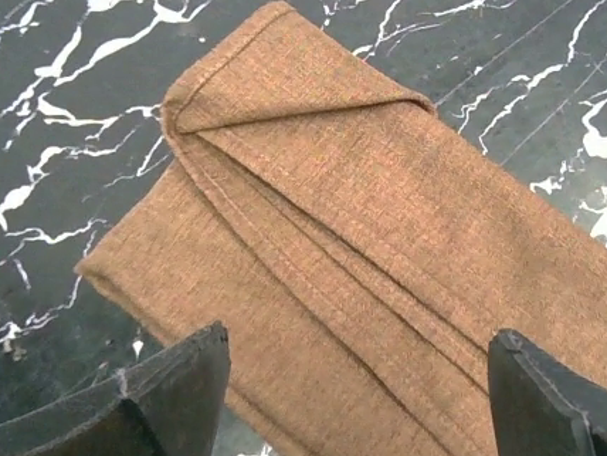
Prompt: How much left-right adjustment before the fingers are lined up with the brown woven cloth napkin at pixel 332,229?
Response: 13 mm left

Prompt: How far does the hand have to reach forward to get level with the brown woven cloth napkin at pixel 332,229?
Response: 98 mm

